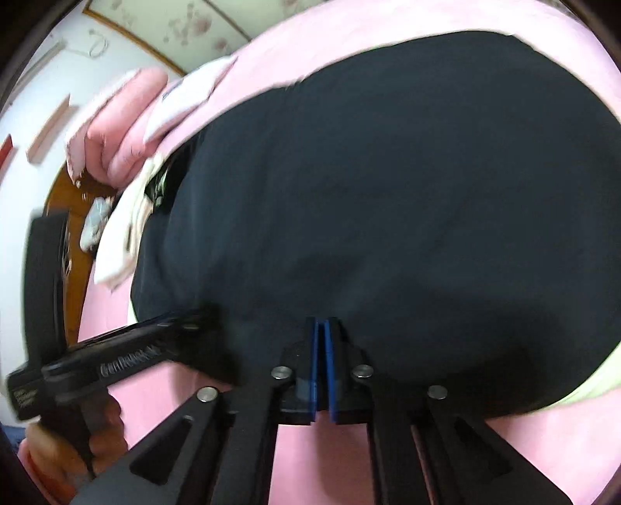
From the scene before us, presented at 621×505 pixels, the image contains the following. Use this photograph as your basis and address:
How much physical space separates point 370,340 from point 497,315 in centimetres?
6.5

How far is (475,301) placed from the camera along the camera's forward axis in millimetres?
91

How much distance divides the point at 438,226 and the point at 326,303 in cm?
7.3

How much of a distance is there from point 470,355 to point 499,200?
8.0cm

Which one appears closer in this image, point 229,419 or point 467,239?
point 229,419

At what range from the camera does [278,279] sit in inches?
5.81

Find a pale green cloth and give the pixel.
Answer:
(578, 389)

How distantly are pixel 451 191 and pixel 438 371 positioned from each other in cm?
9.2

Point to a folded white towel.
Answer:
(120,241)

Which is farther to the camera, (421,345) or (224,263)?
(224,263)

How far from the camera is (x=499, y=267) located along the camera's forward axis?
88 mm

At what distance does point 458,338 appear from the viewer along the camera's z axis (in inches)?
3.67

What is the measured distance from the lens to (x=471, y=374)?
0.087 meters

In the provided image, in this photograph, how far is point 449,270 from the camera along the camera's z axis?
102 millimetres

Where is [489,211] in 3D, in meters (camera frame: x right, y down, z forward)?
(0.089, -0.029, 0.097)

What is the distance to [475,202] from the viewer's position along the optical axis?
101 mm

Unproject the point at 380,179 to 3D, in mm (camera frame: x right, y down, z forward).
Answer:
(37, -51, 129)

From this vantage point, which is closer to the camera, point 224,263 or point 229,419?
point 229,419

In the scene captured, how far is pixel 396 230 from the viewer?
0.121 metres
